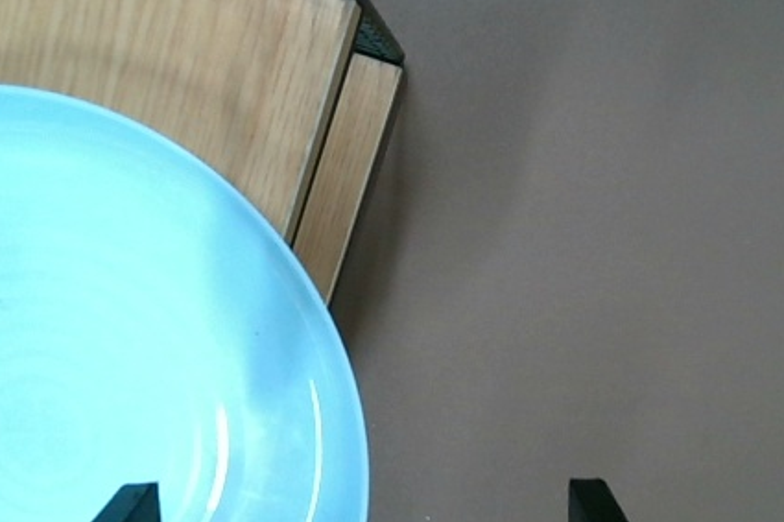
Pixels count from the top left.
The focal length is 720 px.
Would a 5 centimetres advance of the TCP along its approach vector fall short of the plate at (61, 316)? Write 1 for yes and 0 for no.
0
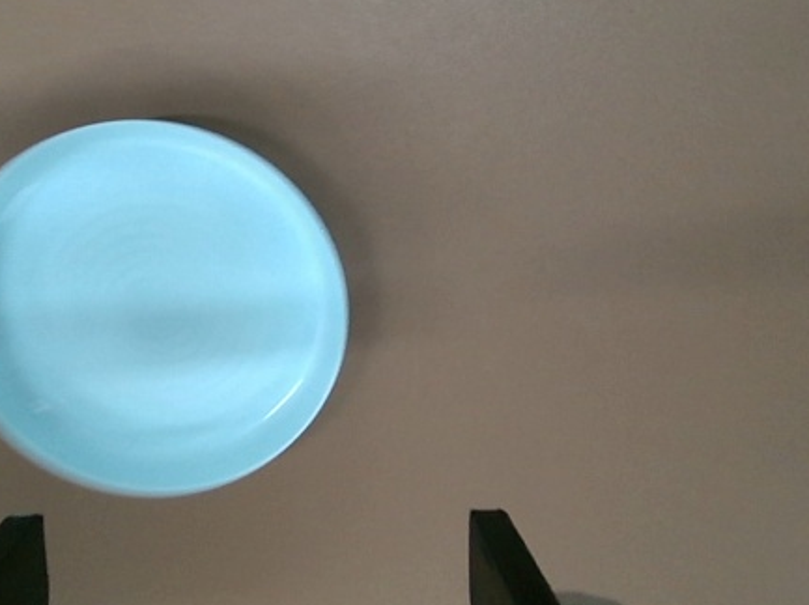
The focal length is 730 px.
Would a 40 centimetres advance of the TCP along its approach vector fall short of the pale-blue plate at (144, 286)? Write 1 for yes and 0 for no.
0
